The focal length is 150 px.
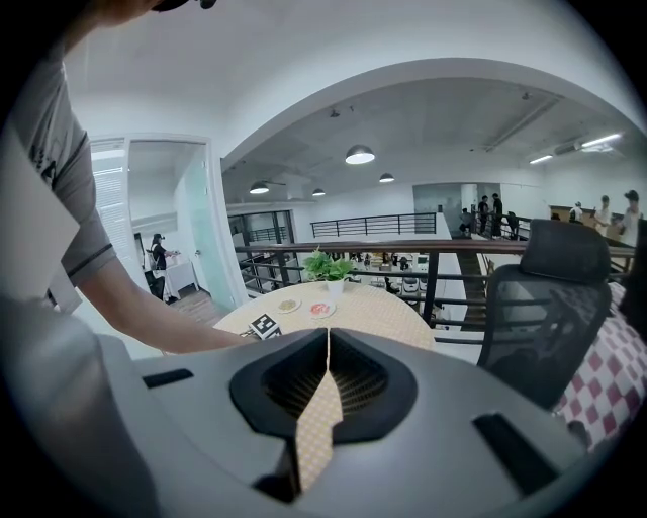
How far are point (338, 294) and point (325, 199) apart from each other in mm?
6670

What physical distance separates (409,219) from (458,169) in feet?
8.248

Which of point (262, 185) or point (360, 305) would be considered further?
point (262, 185)

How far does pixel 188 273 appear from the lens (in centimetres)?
295.2

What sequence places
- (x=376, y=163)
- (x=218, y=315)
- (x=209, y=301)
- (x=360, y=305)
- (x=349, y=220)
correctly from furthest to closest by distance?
(x=349, y=220)
(x=376, y=163)
(x=209, y=301)
(x=218, y=315)
(x=360, y=305)

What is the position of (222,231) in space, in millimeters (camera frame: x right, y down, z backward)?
(-1256, -296, -1612)

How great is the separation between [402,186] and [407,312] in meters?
5.938

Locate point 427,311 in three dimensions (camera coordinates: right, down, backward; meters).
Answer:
(0.706, 0.393, -0.940)

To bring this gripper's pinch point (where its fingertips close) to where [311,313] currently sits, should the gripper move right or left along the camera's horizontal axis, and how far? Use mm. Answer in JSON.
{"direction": "left", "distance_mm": 71}

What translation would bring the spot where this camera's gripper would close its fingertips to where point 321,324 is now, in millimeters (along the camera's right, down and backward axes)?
(-18, 249, -533)

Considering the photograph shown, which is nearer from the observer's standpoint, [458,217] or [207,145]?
[207,145]

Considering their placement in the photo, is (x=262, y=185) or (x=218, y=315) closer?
(x=218, y=315)

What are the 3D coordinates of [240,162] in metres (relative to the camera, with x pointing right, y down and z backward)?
(-2.698, -2.879, -3.900)

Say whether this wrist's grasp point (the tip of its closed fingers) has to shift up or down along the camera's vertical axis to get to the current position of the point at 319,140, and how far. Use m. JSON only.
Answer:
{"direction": "up", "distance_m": 3.270}

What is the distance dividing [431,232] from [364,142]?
4.038 meters

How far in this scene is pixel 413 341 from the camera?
0.454 metres

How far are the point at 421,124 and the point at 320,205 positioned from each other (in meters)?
5.160

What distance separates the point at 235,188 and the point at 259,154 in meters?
1.275

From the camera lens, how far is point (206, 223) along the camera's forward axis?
1636mm

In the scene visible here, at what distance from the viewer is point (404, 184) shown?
16.800 ft

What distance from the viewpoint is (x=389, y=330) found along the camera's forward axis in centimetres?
53.8

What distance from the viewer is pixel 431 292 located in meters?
0.904

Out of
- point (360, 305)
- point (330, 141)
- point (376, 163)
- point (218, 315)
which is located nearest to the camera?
point (360, 305)

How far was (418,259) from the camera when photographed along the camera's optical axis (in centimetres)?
559.0

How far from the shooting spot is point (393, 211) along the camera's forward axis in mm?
5673

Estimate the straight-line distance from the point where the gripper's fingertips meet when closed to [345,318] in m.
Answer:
0.603

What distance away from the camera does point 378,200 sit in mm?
5816
